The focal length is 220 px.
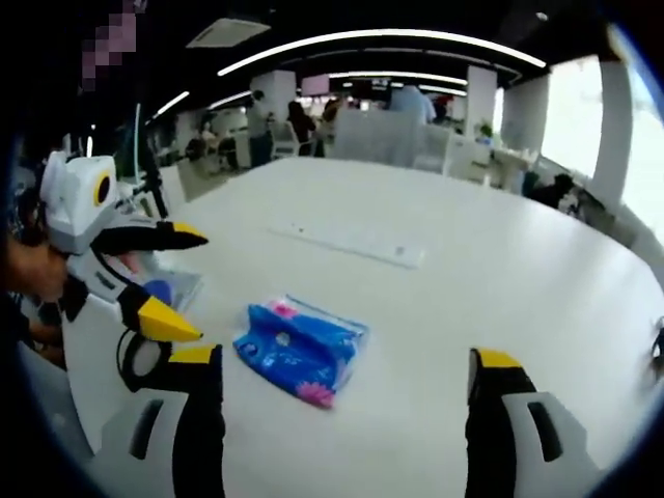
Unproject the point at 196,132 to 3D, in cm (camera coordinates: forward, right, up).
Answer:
(404.0, -367.4, 303.9)

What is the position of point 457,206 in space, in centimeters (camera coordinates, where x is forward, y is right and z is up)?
(52.7, 31.0, 12.2)

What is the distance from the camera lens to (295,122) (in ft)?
8.245

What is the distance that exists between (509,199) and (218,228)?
3.019 feet

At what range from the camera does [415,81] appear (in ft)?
13.405

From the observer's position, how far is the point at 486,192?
0.644 m

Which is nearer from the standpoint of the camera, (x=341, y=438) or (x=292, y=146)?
(x=341, y=438)

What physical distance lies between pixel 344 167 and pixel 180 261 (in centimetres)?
66.8

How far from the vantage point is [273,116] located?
9.153ft

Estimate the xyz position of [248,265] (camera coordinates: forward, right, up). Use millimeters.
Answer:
(353, -160, -22)

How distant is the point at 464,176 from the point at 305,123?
87.71 inches

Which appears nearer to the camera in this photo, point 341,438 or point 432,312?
point 341,438

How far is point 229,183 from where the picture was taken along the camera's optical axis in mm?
745

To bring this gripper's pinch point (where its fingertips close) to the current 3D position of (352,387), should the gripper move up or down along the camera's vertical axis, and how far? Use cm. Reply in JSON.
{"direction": "down", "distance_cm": 8.3}

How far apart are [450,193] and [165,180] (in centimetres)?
207.4

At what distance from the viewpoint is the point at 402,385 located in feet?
0.631

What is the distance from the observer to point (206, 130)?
10.906 ft

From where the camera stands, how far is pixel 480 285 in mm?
298

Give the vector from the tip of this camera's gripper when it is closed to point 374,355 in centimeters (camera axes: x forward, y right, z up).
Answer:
(9.6, 2.4, -5.9)

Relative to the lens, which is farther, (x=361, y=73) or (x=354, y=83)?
(x=361, y=73)

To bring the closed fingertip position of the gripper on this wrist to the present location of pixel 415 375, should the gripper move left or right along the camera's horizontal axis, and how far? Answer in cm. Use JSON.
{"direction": "right", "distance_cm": 6.8}

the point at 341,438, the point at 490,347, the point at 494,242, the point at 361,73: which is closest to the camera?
the point at 341,438

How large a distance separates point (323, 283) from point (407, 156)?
0.942 metres

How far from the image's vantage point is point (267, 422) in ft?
0.519

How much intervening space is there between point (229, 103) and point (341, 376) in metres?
6.175

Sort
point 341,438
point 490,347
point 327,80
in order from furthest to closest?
1. point 327,80
2. point 490,347
3. point 341,438

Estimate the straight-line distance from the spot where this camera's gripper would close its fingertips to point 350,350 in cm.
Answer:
7.3
